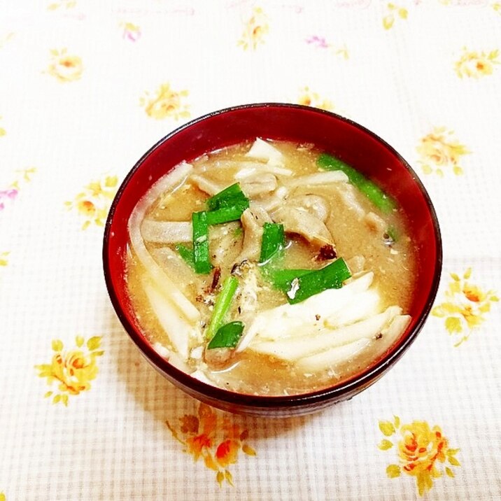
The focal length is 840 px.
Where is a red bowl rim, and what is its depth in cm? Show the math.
Pixel: (292, 399)
Opposite edges: (110, 298), (432, 304)
Size in pixels = √((432 − 110)² + (304 − 298)²) = 322 px
Actual size ≈ 10.1 cm
Depth = focal length × actual size ÷ size in pixels = 840 × 10.1 ÷ 322 = 26.3 cm
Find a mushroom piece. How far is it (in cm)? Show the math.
Pixel: (303, 224)
Opposite edges: (276, 210), (333, 241)
Size in pixels = √((333 − 276)² + (241 − 210)²) = 65 px
Actual size ≈ 2.4 cm
Depth = focal length × actual size ÷ size in pixels = 840 × 2.4 ÷ 65 = 31.0 cm
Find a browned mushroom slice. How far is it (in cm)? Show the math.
Pixel: (252, 232)
Opposite edges: (248, 259), (257, 206)
Size in pixels = √((257 − 248)² + (259 − 206)²) = 54 px
Actual size ≈ 1.9 cm
Depth = focal length × actual size ÷ size in pixels = 840 × 1.9 ÷ 54 = 29.6 cm
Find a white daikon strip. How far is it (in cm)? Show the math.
Pixel: (143, 250)
Opposite edges: (155, 183), (190, 320)
Size in pixels = √((190 − 155)² + (320 − 183)²) = 141 px
Actual size ≈ 5.3 cm
Depth = focal length × actual size ÷ size in pixels = 840 × 5.3 ÷ 141 = 31.6 cm
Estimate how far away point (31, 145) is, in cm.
37.9
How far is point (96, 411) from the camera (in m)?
0.304
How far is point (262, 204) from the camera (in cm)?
31.9
